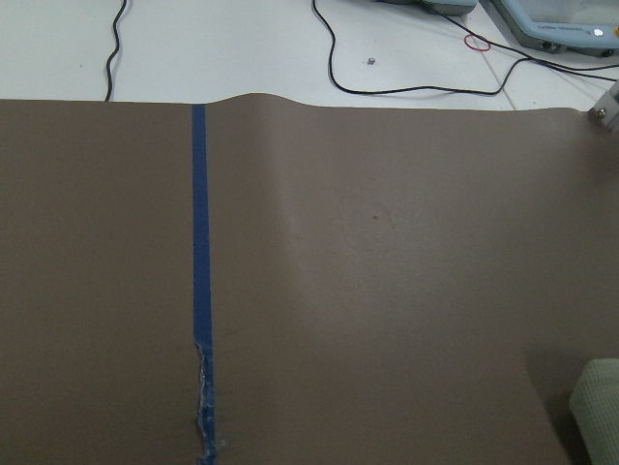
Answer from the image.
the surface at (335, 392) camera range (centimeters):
24.5
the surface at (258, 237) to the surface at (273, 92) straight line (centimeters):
30.3
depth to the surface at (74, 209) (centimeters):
28.5
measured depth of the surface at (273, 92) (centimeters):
54.3
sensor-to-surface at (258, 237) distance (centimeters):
29.4
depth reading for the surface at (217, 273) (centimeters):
27.5
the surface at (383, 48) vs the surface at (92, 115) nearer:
surface at (92, 115)
